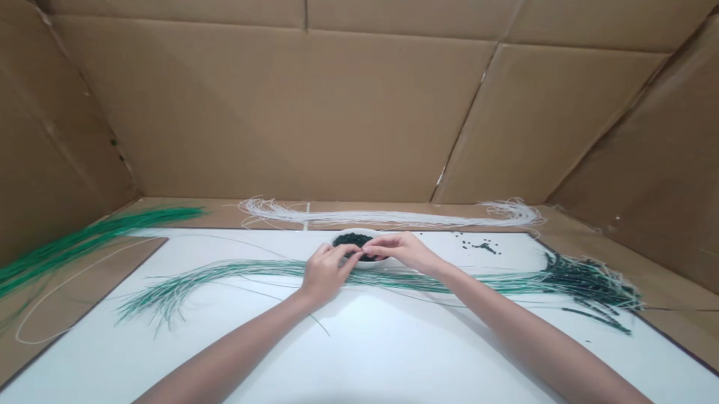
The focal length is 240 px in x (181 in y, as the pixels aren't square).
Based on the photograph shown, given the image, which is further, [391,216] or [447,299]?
[391,216]

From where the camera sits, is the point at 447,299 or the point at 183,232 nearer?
the point at 447,299

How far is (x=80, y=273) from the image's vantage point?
1.025 feet

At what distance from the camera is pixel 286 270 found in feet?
1.21

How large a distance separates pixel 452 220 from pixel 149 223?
679mm

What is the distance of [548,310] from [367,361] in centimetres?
29.6

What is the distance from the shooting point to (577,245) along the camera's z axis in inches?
21.80

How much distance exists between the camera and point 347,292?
0.34 metres

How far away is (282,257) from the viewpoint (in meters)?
0.41

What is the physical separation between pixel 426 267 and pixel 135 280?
17.07 inches

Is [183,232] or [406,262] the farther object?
[183,232]

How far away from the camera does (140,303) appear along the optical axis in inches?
10.74

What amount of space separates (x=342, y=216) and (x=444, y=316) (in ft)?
1.13

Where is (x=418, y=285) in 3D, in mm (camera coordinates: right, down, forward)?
(94, 179, 374)

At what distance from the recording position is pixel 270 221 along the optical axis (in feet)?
1.69

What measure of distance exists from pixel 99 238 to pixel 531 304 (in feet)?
2.51

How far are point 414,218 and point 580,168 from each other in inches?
18.39

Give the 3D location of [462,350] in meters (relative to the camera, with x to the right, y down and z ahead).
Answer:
(0.126, 0.241, 0.276)

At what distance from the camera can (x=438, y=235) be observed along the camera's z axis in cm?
54.1

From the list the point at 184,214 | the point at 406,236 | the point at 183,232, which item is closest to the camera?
the point at 406,236

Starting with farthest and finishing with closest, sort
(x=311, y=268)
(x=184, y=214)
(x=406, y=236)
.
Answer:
1. (x=184, y=214)
2. (x=406, y=236)
3. (x=311, y=268)

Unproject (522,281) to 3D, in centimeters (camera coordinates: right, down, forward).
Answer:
(26.7, 17.7, 40.3)

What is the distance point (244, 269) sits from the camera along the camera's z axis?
36.3cm
